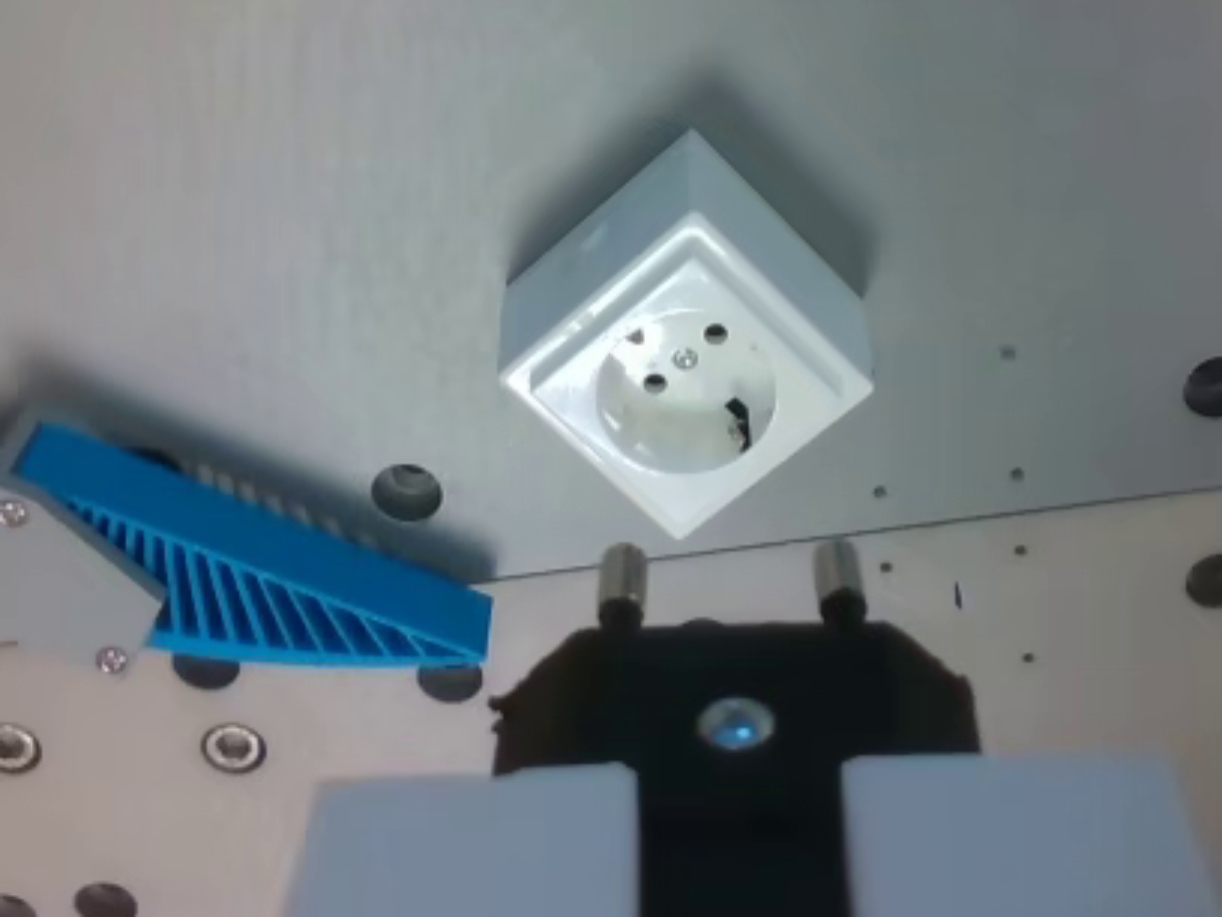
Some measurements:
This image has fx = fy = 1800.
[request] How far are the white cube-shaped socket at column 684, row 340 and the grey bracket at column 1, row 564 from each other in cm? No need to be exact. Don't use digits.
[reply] Seventeen centimetres
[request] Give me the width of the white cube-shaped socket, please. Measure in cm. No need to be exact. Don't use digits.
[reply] Seven centimetres
